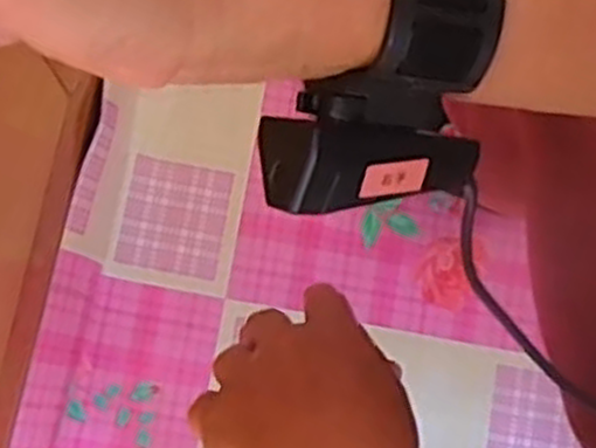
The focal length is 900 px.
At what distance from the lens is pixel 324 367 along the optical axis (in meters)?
0.336

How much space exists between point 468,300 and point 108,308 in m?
0.298

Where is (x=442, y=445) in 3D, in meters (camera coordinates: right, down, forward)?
(0.117, 0.179, 0.745)

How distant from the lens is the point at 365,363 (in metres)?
0.355

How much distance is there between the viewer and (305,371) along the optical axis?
13.04 inches

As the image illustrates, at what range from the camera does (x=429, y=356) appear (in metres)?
0.754

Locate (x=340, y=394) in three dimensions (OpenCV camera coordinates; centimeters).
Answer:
(1.5, 6.1, 32.5)

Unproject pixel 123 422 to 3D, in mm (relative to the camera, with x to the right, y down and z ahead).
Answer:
(-139, 158, 721)

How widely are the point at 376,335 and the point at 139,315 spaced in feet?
0.642

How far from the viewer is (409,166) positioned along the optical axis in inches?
11.34

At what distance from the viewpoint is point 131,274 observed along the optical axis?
73.7 centimetres

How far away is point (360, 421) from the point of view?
319 millimetres

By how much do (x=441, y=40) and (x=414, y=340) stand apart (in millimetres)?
525

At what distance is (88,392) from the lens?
719 millimetres

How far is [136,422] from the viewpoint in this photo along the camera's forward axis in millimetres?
723
